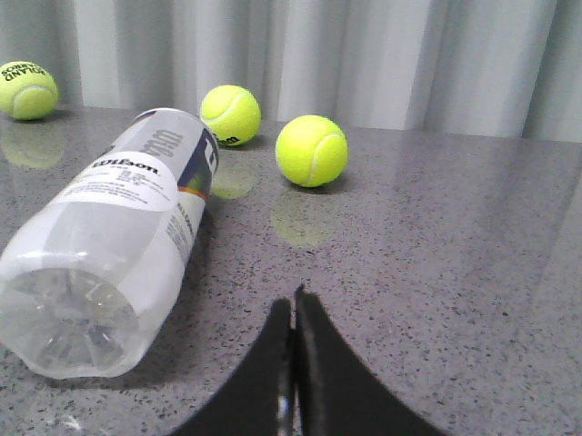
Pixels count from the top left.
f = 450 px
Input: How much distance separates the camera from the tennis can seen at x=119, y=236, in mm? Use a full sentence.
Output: The camera is separated from the tennis can seen at x=119, y=236 by 191 mm.
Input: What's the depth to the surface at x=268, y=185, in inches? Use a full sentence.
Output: Along the camera's viewing axis, the surface at x=268, y=185 is 16.5 in out.
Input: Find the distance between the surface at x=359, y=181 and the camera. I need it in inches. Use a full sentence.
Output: The distance between the lens and the surface at x=359, y=181 is 17.7 in.
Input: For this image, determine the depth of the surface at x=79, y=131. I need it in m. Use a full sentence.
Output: Relative to the camera, the surface at x=79, y=131 sits at a depth of 0.511 m.
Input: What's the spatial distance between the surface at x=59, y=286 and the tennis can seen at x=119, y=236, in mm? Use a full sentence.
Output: The estimated distance from the tennis can seen at x=119, y=236 to the surface at x=59, y=286 is 30 mm.
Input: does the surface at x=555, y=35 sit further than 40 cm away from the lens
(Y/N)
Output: Y
